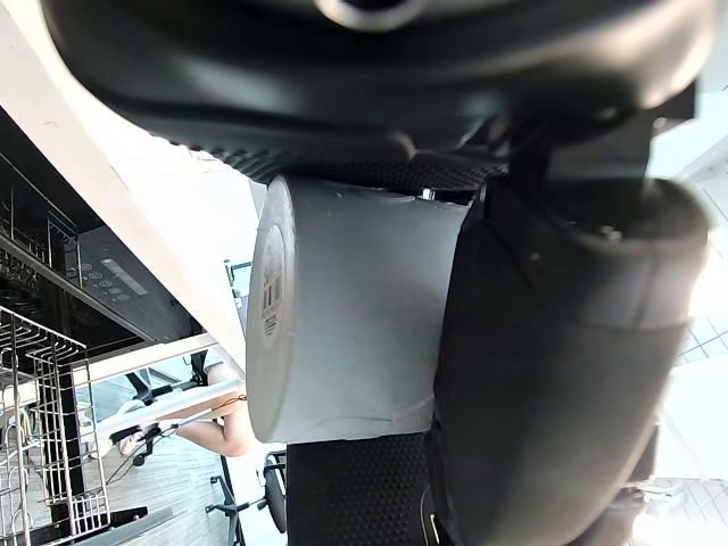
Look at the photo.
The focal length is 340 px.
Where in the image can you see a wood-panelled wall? I can't find the wood-panelled wall in this picture.
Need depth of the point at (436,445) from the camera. 7.0 cm
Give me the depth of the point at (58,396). 60.1 cm
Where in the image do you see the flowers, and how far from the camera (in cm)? I can't find the flowers in this picture.
